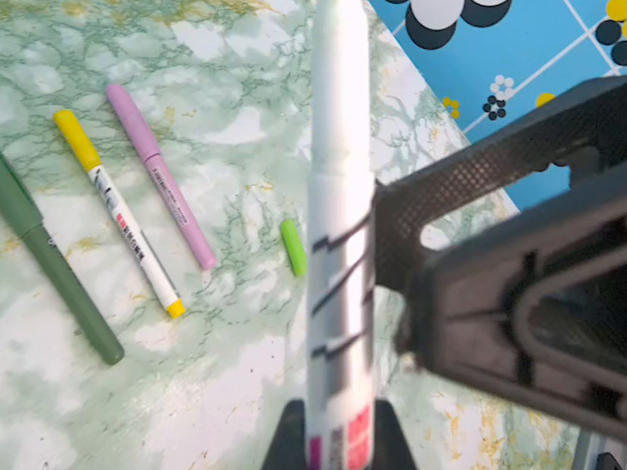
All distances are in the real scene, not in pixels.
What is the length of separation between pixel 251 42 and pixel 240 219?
183mm

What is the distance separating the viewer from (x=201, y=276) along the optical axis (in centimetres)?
34.8

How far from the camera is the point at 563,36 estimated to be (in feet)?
1.925

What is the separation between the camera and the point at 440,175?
0.121 metres

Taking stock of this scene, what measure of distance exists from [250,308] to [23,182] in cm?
15.6

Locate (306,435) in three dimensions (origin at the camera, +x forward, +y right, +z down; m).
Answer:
(0.077, -0.001, 0.025)

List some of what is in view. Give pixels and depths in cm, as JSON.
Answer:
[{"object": "white pen", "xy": [338, 199], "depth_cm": 7.0}]

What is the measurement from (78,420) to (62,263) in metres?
0.074

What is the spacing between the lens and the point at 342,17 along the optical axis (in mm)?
68

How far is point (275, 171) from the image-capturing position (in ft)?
1.386

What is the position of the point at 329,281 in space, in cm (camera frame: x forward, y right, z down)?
(7.1, 0.2, 0.5)

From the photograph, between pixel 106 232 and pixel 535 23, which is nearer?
pixel 106 232

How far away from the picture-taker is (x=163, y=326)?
0.320 meters

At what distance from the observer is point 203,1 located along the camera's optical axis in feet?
1.487

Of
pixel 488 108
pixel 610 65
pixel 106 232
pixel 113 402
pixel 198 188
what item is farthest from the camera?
pixel 488 108

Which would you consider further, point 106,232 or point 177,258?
point 177,258

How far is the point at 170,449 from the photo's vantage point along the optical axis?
0.299 m

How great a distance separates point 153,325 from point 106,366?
32mm
